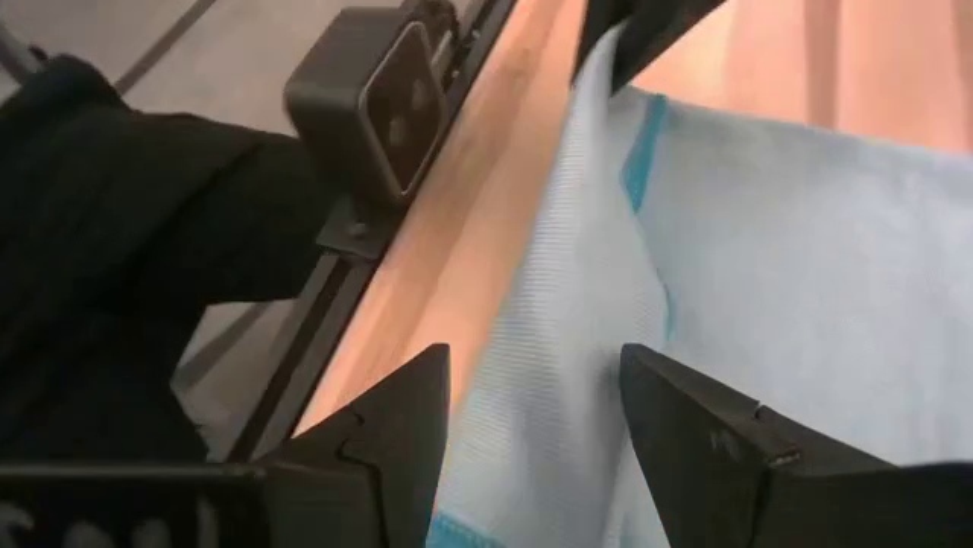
(1) lateral/vertical alignment correction for the cloth at (x=748, y=244)
In millimeters, please.
Solution: 77 mm to the right and 8 mm up
(2) Would the gripper still be short of the cloth at (x=748, y=244) after advancing 30 mm in the direction it points? Answer yes or no.
Solution: Yes
